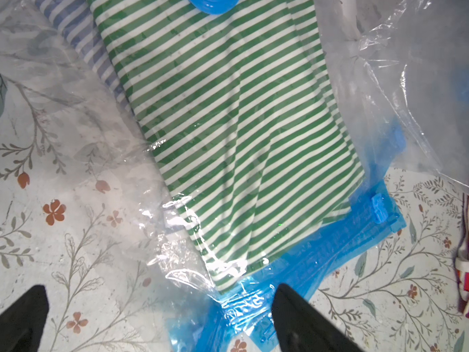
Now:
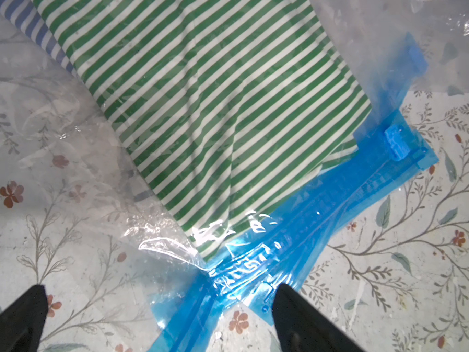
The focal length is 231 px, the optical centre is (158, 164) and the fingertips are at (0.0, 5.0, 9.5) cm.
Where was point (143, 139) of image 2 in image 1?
[185, 180]
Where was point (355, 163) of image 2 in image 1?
[347, 222]
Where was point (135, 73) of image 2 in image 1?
[186, 120]
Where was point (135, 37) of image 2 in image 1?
[190, 88]
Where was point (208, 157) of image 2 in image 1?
[235, 202]
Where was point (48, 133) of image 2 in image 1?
[95, 158]
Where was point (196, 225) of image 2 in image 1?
[219, 261]
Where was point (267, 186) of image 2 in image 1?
[279, 234]
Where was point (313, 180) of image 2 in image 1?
[315, 233]
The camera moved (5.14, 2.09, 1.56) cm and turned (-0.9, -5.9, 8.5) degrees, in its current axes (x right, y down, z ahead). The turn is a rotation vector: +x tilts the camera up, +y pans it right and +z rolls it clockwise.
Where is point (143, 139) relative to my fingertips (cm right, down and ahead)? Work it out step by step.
Same point in image 1: (185, 180)
Lens distortion: small
Without the rotation = (185, 180) rotated by (0.9, 5.9, -8.5) degrees = (211, 171)
Disparity in x = 211 - 143 = 68 px
Pixels from centre = 211 - 158 = 53 px
Depth = (focal length * move right - pixels from centre * move ahead) / disparity = (231 * 5.14 - 53 * 1.56) / 68 = (1187.34 - 82.68) / 68 = 1104.66 / 68 = 16.2 cm
Right of the camera = (x - centre x) * depth / focal length = (143 - 158) * 16.2 / 231 = -1.1 cm
Down from the camera = (y - centre y) * depth / focal length = (139 - 164) * 16.2 / 231 = -1.8 cm
From the fingertips = (right, down, depth) - fingertips = (-1.1, -1.8, 16.2) - (0.0, 5.0, 9.5) = (-1.1, -6.8, 6.7) cm
Between the fingers? no
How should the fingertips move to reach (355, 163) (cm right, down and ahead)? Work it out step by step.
Same point in image 1: (347, 222)
Lens distortion: small
Without the rotation = (347, 222) rotated by (0.9, 5.9, -8.5) degrees = (397, 191)
Disparity in x = 397 - 355 = 42 px
Pixels from centre = 397 - 158 = 239 px
Depth = (focal length * move right - pixels from centre * move ahead) / disparity = (231 * 5.14 - 239 * 1.56) / 42 = (1187.34 - 372.84) / 42 = 814.5 / 42 = 19.4 cm
Right of the camera = (x - centre x) * depth / focal length = (355 - 158) * 19.4 / 231 = 16.5 cm
Down from the camera = (y - centre y) * depth / focal length = (163 - 164) * 19.4 / 231 = -0.1 cm
From the fingertips = (right, down, depth) - fingertips = (16.5, -0.1, 19.4) - (0.0, 5.0, 9.5) = (16.5, -5.1, 9.9) cm
Between the fingers? no
